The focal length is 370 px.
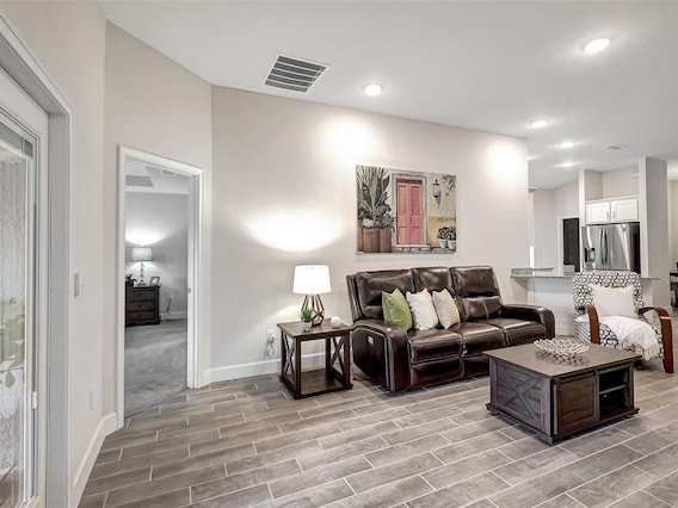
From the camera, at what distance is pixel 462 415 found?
2756 millimetres

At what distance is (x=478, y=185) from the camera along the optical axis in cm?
488

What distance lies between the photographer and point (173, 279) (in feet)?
24.0

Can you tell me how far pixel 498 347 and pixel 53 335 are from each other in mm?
3385

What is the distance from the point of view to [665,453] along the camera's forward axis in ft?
7.08

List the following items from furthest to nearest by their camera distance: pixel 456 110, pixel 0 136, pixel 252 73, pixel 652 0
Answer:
1. pixel 456 110
2. pixel 252 73
3. pixel 652 0
4. pixel 0 136

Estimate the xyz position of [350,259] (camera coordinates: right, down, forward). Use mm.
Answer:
(137, 62, 4131)

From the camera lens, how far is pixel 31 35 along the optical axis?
4.65 feet

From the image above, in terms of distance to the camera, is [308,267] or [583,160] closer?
[308,267]

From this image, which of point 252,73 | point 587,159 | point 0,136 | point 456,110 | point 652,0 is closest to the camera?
point 0,136

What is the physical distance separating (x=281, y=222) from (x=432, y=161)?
2136 mm

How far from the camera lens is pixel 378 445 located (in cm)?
237

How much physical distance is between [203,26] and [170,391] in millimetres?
3041

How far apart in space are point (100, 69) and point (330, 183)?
2.19m

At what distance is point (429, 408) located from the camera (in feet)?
9.54

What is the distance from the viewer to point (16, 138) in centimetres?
153

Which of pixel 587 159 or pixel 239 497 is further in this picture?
pixel 587 159

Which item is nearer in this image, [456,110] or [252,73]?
[252,73]

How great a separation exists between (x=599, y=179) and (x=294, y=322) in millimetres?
7533

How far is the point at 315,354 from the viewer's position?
398 cm

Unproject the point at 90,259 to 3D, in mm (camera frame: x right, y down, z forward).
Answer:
(-1492, 33, 2273)

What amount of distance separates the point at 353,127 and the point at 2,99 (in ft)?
10.7

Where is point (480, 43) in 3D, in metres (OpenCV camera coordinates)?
(1.12, -1.67, 2.86)
